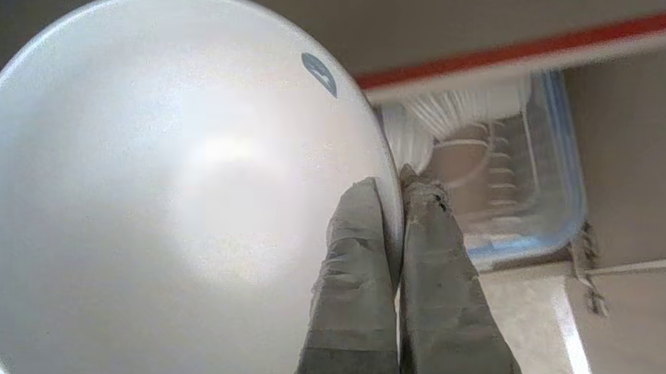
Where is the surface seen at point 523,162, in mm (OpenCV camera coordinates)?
(178, -23, 442)

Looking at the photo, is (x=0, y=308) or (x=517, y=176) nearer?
(x=0, y=308)

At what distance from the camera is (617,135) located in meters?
0.352

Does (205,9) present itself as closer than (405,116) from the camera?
Yes

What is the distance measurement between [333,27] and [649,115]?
0.681 ft

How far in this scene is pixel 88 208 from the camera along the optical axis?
152 mm

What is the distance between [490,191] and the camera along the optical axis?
436mm

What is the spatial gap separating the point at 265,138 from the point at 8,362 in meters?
0.095

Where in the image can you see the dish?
[155,223]

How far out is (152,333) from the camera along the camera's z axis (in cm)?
15.0

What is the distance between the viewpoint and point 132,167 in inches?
6.18

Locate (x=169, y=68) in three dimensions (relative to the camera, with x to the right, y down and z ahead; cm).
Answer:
(-4.8, -3.5, 14.5)

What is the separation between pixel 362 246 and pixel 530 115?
397 mm

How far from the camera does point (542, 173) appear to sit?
0.414 metres

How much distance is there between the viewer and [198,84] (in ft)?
0.490

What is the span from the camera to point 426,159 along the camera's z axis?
18.06 inches

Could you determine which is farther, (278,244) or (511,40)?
(511,40)

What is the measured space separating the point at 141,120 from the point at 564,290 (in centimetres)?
58.1
